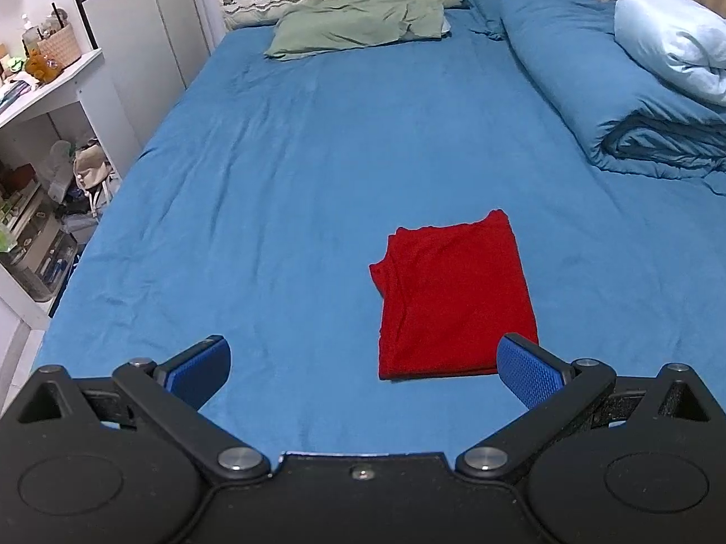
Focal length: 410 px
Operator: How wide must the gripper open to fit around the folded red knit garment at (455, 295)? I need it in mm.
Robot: 232
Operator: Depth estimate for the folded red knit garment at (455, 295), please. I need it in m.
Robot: 0.61
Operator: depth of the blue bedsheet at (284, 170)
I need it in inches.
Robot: 34
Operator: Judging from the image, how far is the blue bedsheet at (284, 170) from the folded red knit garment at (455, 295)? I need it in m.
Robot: 0.47
